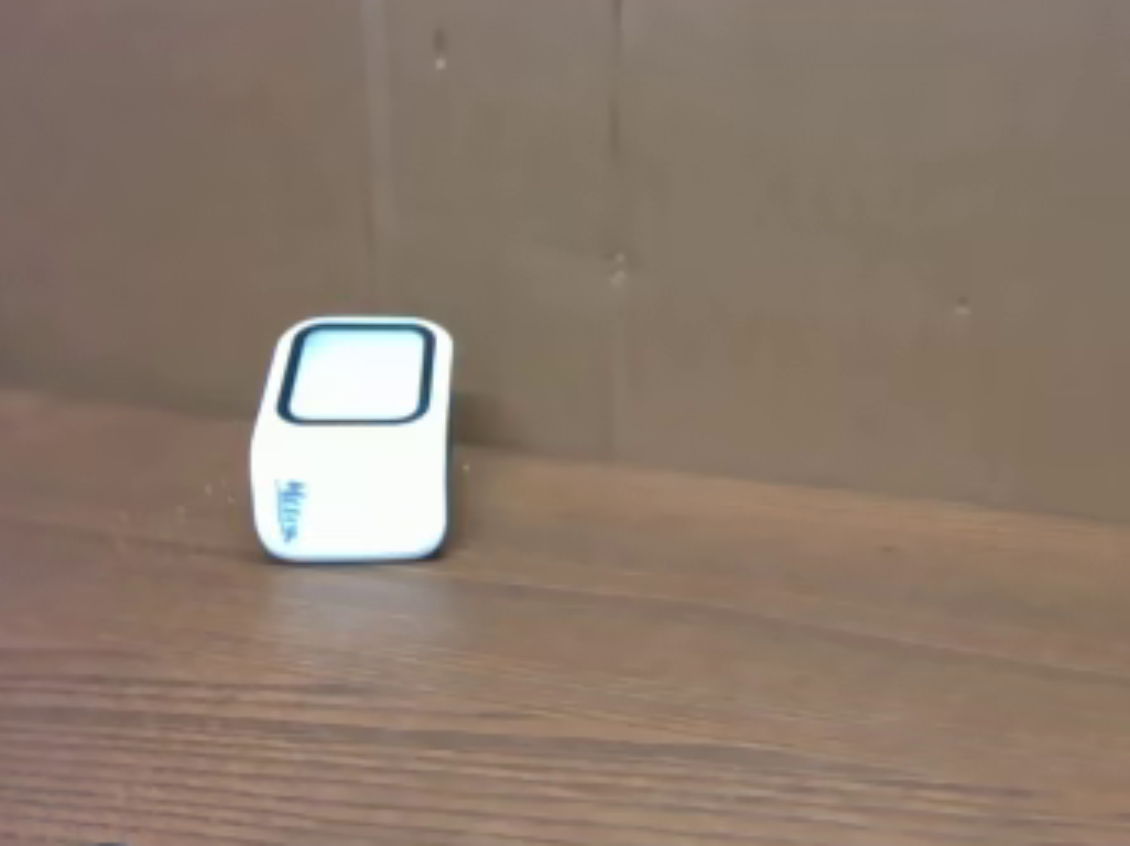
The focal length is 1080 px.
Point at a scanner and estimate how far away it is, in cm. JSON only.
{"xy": [361, 444], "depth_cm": 50.6}
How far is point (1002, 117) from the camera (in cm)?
53.9
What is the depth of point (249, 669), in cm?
43.8
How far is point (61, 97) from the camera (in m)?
0.632
